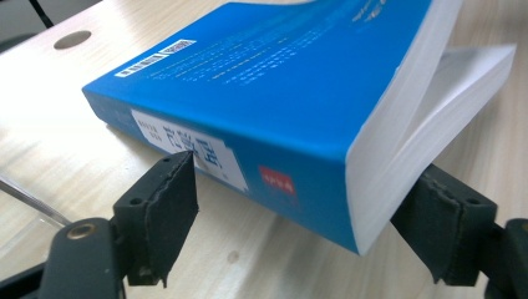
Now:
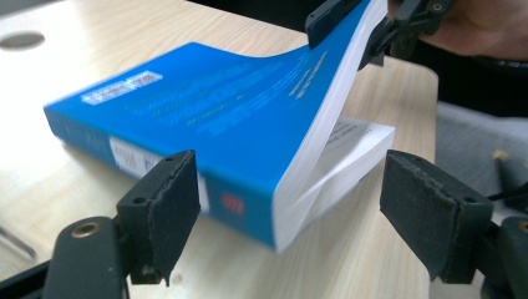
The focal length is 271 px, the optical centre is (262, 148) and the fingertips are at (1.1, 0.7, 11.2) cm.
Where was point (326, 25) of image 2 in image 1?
out of view
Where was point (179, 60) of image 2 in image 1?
[214, 21]
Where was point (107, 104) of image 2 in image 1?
[138, 74]
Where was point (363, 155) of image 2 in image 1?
[476, 81]
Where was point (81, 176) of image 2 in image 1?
[125, 153]
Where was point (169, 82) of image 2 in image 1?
[203, 43]
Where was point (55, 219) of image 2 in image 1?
[103, 198]
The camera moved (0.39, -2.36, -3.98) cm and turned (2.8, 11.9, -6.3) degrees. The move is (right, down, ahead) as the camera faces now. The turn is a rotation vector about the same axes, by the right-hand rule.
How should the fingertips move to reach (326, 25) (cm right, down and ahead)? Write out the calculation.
Same point in image 1: out of view, so can't triangulate
Depth by eye ≈ 20.9 cm
Right of the camera = (x − centre x) × depth / focal length = (326 − 262) × 20.9 / 271 = 4.9 cm
Down from the camera = (y − centre y) × depth / focal length = (25 − 148) × 20.9 / 271 = -9.5 cm
Offset = (right, down, depth) − fingertips = (4.9, -9.5, 20.9) − (1.1, 0.7, 11.2) = (3.8, -10.2, 9.7) cm
Between the fingers? no
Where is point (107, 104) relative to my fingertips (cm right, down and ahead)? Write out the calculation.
Same point in image 1: (138, 74)
Lens distortion: small
With the camera's turn undone = (138, 74) rotated by (-2.8, -11.9, 6.3) degrees = (74, 62)
Shift in y = 62 − 104 = -42 px
Pixels from centre = 62 − 148 = -86 px
Depth = (focal length × move down − pixels from centre × move ahead) / shift = (271 × (-2.36) − (-86) × (-3.98)) / (-42) = (-639.56 − 342.28) / (-42) = -981.84 / (-42) = 23.4 cm
Right of the camera ≈ -13.6 cm
Down from the camera ≈ -3.9 cm
Offset = (right, down, depth) − fingertips = (-13.6, -3.9, 23.4) − (1.1, 0.7, 11.2) = (-14.7, -4.6, 12.2) cm
Between the fingers? no
